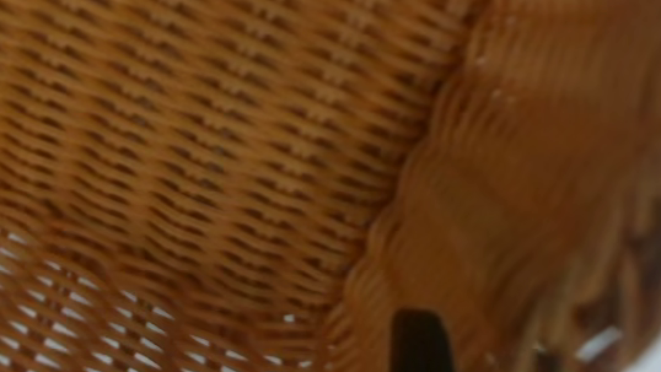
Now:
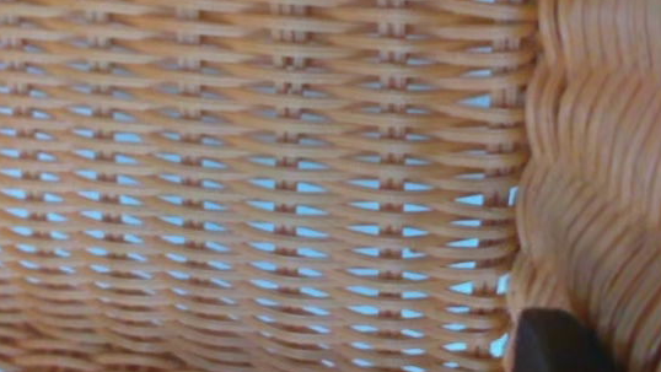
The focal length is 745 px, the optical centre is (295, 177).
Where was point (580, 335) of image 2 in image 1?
on the gripper
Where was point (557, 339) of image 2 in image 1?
on the gripper
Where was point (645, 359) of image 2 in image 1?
on the gripper
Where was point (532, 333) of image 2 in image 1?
on the gripper
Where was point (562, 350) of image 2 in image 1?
on the gripper
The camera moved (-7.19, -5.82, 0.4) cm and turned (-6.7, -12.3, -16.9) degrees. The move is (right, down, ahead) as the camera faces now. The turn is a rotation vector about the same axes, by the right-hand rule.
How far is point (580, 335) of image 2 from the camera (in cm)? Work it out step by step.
Match in image 1: it moves with the camera, so can't triangulate
Depth by eye: about 11.2 cm
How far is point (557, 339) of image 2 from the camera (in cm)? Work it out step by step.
Match in image 1: it moves with the camera, so can't triangulate
Depth by eye: about 11.1 cm
